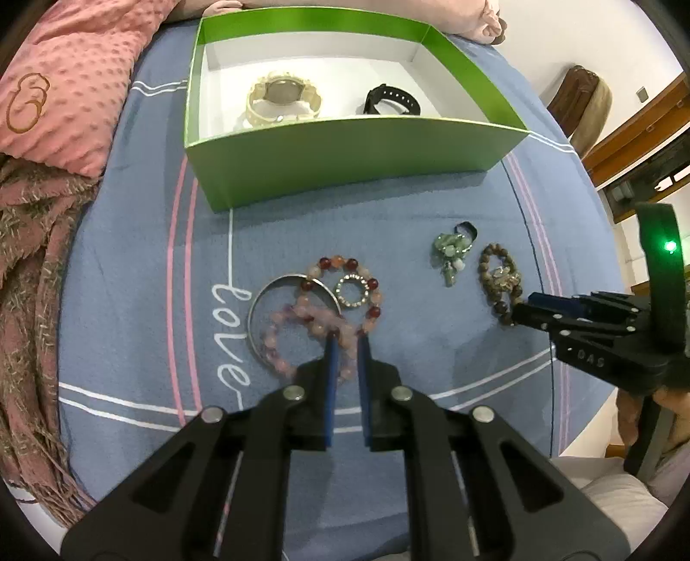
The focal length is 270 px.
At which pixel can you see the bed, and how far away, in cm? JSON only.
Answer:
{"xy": [142, 268], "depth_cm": 14.7}

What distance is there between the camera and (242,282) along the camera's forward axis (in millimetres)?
162

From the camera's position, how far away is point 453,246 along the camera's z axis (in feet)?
0.634

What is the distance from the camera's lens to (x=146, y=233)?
0.501 ft

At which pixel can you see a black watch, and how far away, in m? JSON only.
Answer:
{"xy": [390, 102], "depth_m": 0.236}

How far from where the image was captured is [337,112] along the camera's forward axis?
0.216m

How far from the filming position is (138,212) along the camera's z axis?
154 millimetres

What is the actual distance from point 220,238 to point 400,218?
134mm

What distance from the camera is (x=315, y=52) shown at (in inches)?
9.08

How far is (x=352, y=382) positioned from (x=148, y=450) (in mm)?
157

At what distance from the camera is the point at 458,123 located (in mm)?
150

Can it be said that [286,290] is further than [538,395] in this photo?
No

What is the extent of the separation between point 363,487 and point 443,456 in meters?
0.137

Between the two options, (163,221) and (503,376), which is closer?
(163,221)

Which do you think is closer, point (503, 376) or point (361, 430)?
point (361, 430)

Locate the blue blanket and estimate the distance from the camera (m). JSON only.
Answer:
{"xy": [431, 353], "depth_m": 0.178}

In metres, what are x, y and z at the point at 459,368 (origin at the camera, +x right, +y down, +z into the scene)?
(0.088, 0.071, 0.180)

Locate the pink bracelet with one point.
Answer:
[297, 337]

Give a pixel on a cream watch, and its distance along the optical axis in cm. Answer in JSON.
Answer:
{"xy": [283, 102], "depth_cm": 19.5}

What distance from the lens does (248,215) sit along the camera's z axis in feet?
0.572

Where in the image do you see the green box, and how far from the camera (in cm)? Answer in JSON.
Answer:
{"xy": [345, 160], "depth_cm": 16.3}

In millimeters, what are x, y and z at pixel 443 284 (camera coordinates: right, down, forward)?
(76, 7, 195)

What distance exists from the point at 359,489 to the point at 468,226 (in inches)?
8.99
